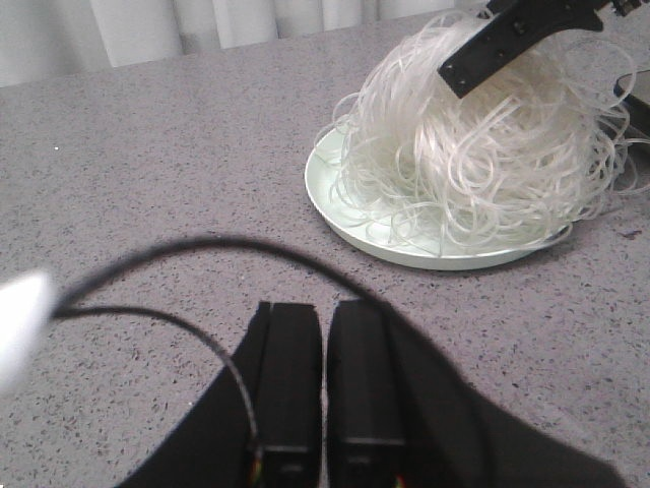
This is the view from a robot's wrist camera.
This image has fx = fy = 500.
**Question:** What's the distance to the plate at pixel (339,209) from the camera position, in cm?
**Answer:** It's roughly 33.4 cm from the lens.

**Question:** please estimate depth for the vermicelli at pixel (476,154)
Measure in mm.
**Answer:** The depth is 264 mm.

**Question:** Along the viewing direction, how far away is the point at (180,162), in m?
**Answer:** Looks like 0.411 m.

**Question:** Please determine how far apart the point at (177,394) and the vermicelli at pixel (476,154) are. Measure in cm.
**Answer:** Estimated: 19.5 cm.

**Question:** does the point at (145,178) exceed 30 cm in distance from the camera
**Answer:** yes

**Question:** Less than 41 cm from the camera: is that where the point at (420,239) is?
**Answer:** yes

